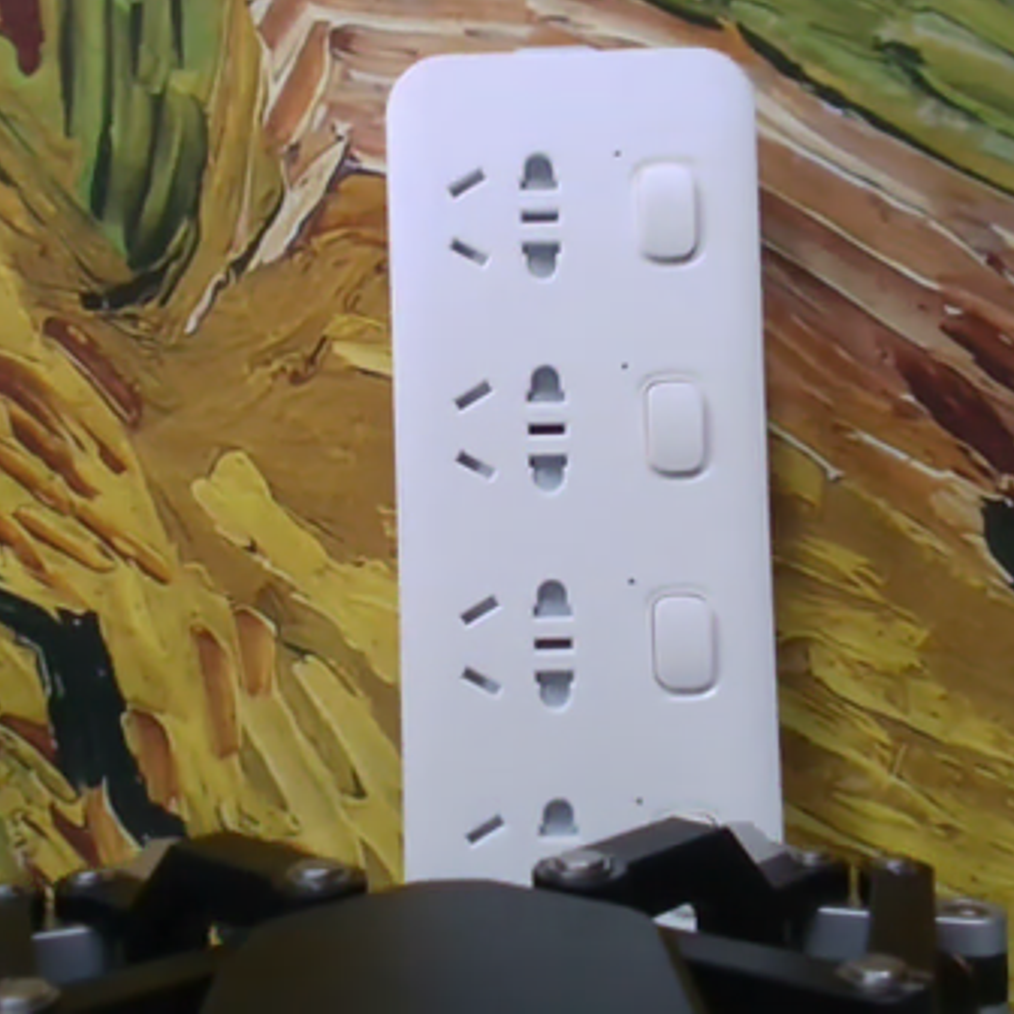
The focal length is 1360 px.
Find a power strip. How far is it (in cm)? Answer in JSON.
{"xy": [574, 173], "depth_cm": 26.4}
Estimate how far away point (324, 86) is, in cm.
29.4
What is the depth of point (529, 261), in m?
0.263
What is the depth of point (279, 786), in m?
0.289
